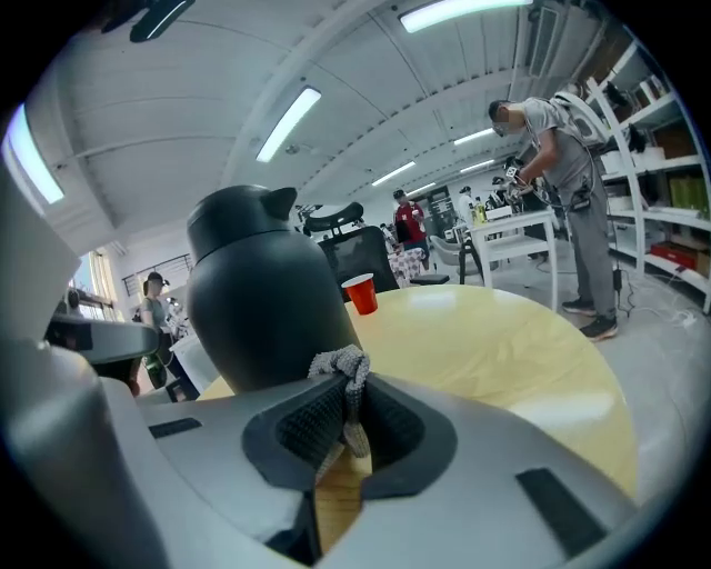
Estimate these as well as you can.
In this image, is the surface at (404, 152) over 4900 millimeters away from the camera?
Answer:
No
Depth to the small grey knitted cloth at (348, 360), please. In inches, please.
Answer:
4.1 inches
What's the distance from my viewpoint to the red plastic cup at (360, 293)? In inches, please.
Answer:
14.3 inches
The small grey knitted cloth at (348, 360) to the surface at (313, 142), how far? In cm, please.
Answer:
333.7 centimeters
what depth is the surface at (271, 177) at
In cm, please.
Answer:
271.2 centimeters
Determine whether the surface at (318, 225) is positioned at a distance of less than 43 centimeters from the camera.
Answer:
No
